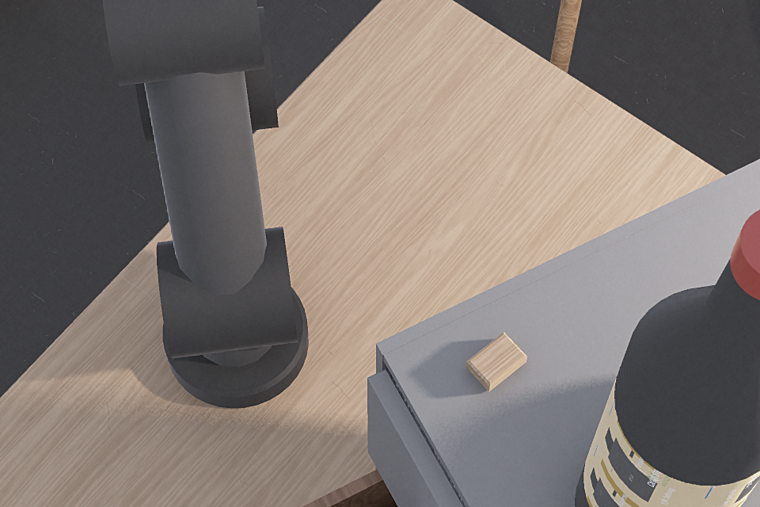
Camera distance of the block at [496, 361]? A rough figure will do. 0.8 meters
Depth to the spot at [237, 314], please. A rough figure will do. 1.3 meters
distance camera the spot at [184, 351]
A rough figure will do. 1.3 meters
